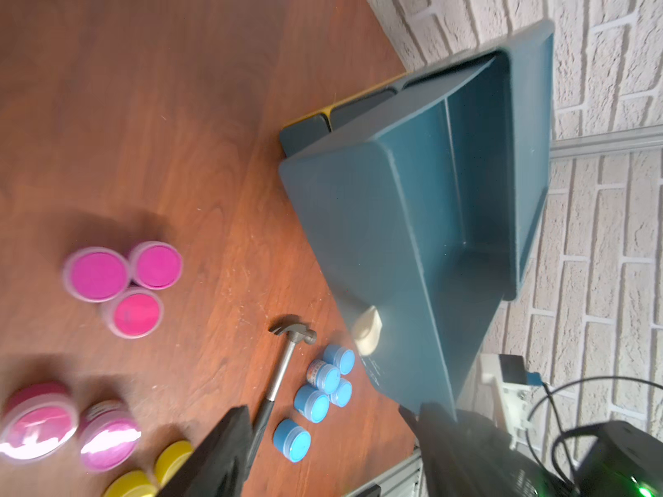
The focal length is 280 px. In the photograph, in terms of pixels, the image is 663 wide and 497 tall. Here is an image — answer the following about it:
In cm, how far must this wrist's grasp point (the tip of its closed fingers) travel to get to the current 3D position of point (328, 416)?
36.1

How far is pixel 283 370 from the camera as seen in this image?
326 mm

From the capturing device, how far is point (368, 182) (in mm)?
112

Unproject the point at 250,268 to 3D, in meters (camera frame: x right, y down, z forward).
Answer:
(-0.086, 0.021, 0.299)

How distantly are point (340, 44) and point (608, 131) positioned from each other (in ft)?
2.067

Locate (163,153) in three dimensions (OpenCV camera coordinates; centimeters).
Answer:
(-13.7, -7.3, 23.4)

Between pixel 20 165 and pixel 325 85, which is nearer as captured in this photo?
pixel 20 165

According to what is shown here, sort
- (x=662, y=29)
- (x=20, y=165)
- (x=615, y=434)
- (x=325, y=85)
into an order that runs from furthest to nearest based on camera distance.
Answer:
(x=662, y=29)
(x=325, y=85)
(x=615, y=434)
(x=20, y=165)

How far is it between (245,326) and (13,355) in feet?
0.534

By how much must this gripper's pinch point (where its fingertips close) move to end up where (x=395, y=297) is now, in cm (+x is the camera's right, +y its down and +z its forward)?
(3.0, -2.9, 4.6)

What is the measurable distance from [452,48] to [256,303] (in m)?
0.527

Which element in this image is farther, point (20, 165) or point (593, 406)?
point (593, 406)

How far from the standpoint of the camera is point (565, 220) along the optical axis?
0.629m

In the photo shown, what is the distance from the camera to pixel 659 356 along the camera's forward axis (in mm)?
498

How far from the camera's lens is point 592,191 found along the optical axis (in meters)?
0.615

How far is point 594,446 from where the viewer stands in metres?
0.235

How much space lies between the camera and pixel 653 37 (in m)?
0.418

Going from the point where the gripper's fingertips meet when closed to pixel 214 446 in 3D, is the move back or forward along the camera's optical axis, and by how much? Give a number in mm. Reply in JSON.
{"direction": "back", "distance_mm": 22}

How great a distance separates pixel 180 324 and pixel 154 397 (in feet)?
0.194

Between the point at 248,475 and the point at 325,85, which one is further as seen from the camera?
the point at 325,85

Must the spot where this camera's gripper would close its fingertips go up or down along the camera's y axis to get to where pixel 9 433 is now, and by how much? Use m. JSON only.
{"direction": "down", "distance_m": 0.045}

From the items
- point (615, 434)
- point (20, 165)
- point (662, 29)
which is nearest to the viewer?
point (20, 165)

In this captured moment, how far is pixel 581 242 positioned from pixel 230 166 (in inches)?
28.90

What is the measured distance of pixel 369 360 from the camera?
0.196 m

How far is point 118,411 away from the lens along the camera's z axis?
0.202m

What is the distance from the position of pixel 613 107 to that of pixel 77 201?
0.841m

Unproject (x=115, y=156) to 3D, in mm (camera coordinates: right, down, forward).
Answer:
(-160, -63, 211)
